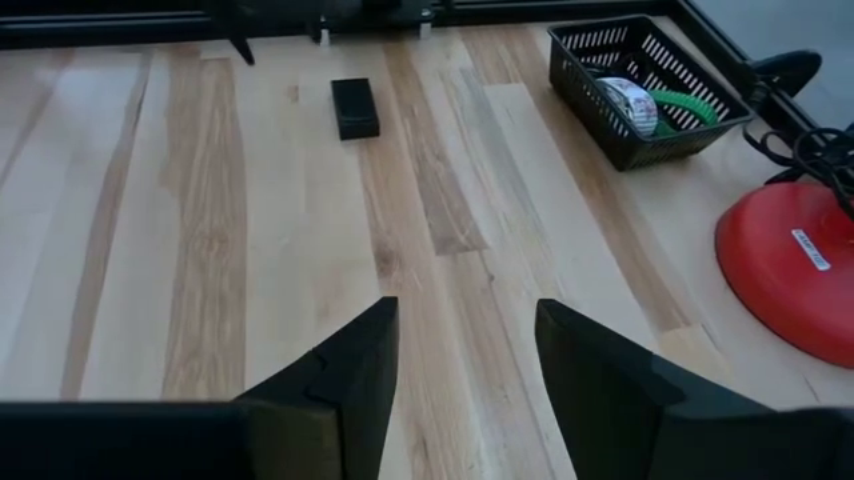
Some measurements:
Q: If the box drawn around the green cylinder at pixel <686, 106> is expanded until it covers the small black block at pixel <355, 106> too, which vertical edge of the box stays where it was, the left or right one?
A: right
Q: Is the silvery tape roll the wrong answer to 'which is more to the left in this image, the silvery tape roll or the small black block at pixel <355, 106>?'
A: yes
